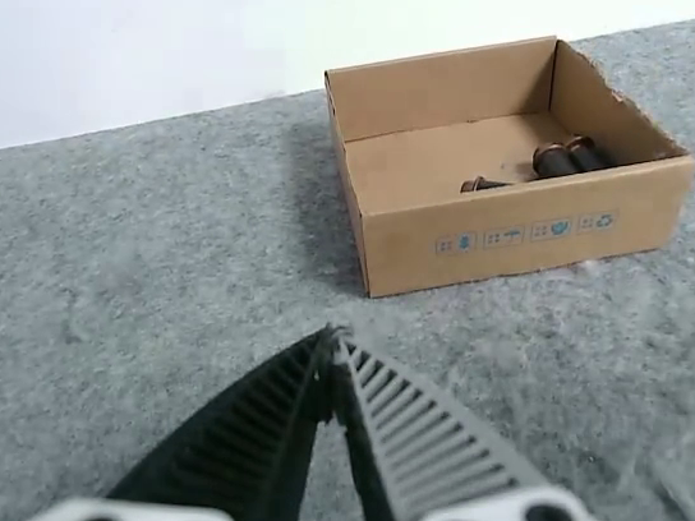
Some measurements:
Say whether the surface at <477, 93> is located less than 60 cm from the camera that shot this.
yes
Would you say the surface at <575, 411> lies more than 14 cm from where the camera is?
yes
Could you estimate how far the surface at <268, 392> is from the camera? Roughly is fine.
Depth: 11 cm.
